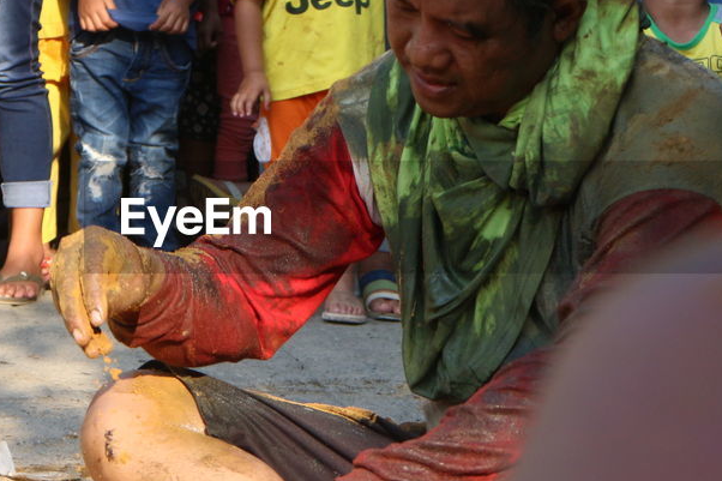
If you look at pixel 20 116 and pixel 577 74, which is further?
pixel 20 116

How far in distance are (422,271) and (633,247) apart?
2.85 ft

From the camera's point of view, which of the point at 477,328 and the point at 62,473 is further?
the point at 62,473

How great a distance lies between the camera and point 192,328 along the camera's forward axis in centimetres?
632

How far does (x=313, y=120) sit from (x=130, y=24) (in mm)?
5296

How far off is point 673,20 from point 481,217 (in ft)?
16.2

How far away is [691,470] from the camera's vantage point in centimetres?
109

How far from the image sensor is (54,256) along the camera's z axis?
6169 mm

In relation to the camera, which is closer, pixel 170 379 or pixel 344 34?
pixel 170 379

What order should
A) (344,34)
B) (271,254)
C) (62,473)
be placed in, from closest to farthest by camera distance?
(271,254) < (62,473) < (344,34)

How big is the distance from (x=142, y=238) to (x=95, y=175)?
0.96 feet

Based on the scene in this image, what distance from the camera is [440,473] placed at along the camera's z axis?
17.5 ft

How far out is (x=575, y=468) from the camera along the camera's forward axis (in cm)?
117

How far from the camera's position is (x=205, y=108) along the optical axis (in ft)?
42.7

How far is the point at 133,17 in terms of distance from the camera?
11774 millimetres

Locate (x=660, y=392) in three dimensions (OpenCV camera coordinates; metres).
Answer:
(0.10, 0.05, 1.14)

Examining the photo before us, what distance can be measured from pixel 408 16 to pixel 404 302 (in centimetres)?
81

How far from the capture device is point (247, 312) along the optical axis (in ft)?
21.3

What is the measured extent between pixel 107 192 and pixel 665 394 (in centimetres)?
1079

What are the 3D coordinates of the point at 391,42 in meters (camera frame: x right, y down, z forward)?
(0.05, -0.34, 5.82)

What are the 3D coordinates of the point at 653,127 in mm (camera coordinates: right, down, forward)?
(489, -189, 5639)

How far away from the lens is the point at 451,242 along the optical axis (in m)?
6.17

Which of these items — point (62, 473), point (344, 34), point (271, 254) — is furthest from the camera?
point (344, 34)
